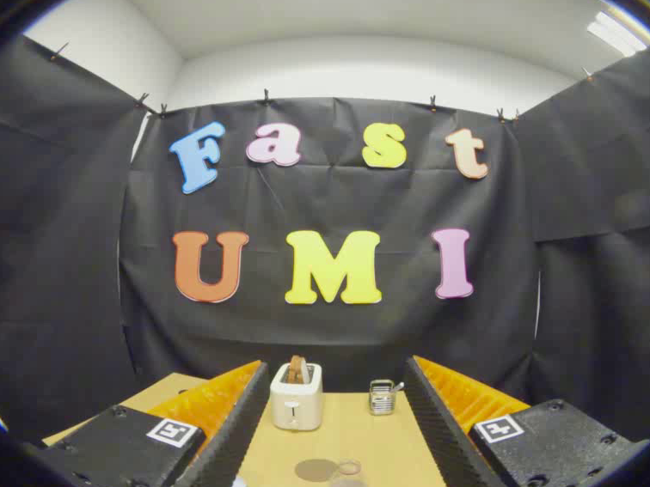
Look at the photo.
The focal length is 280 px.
Tell me which of the boxy cream toaster near 295,400 and the small shiny metal rack near 383,396 sits nearer to the lens. Reply in plain English.
Answer: The boxy cream toaster is closer.
What depth would a depth sensor at the camera report for the point at 177,338 in mm? Reply in plain English.
Answer: It's 974 millimetres away.
Tell me how far into the scene the point at 468,256 sits, measured from the camera. Give it in mm. Reply in plain English.
Answer: About 1010 millimetres from the camera.
What's the camera depth reading for the point at 318,313 in mm? Reply in plain English.
Answer: Depth: 984 millimetres.
